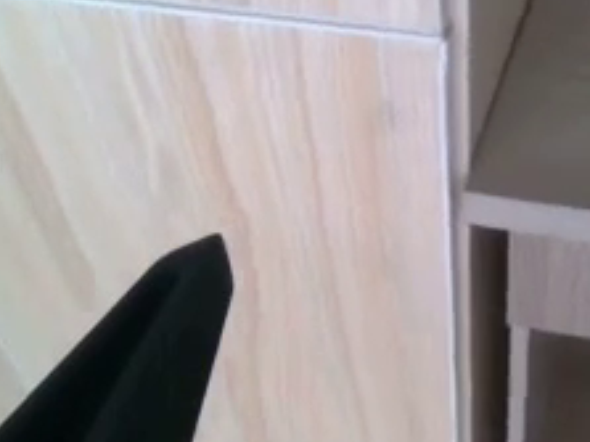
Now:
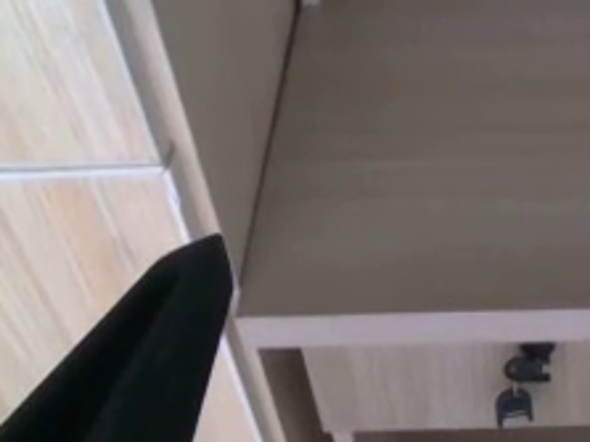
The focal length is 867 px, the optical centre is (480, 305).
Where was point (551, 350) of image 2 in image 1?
out of view
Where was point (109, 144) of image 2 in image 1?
[404, 11]
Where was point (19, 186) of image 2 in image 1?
[321, 38]
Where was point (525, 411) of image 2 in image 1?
out of view
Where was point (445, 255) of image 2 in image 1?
out of view
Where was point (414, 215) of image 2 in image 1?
out of view
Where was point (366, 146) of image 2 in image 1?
out of view
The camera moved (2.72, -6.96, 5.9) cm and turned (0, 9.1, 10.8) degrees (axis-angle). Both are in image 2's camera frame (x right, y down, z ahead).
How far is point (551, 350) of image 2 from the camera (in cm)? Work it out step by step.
Same point in image 1: out of view, so can't triangulate
Estimated depth ≈ 53.3 cm
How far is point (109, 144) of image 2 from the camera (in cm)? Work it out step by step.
Same point in image 1: (404, 11)
Lens distortion: small
Corrected for the turn = (404, 11) rotated by (0, -9.1, -10.8) degrees = (207, 35)
Parallax in y = 35 − 144 = -109 px
Pixels from centre = 35 − 305 = -270 px
Depth = (focal length × move down − pixels from centre × move ahead) ÷ parallax = (867 × (-6.96) − (-270) × 5.9) ÷ (-109) = (-6034.32 − (-1593)) ÷ (-109) = -4441.32 ÷ (-109) = 40.7 cm
